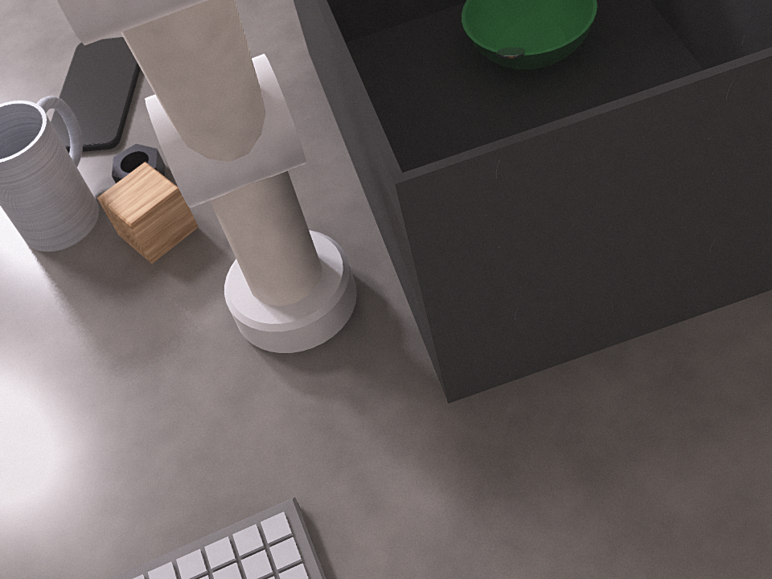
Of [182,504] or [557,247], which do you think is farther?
[182,504]

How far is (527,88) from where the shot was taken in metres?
0.884

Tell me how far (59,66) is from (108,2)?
66.2 cm

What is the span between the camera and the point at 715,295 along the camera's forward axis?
2.336ft

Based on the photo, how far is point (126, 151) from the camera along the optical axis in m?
0.897

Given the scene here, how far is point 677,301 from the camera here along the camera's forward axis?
70.4cm

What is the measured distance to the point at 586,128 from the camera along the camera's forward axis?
0.555 metres

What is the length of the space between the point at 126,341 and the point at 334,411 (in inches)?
7.08

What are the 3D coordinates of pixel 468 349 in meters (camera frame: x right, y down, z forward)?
(0.053, 0.038, 0.676)

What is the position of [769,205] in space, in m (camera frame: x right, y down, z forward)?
(0.237, -0.052, 0.653)

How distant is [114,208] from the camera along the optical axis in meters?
0.817

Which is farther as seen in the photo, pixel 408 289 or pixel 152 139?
pixel 152 139

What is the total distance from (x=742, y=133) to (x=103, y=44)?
647 millimetres

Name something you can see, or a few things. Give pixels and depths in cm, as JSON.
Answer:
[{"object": "mug", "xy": [43, 176], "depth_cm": 81.3}, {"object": "cube", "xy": [148, 212], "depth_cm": 80.9}]

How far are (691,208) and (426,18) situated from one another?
0.410m

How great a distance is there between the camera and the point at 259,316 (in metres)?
0.746

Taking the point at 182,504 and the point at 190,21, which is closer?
the point at 190,21

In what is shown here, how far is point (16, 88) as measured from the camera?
1.008 m
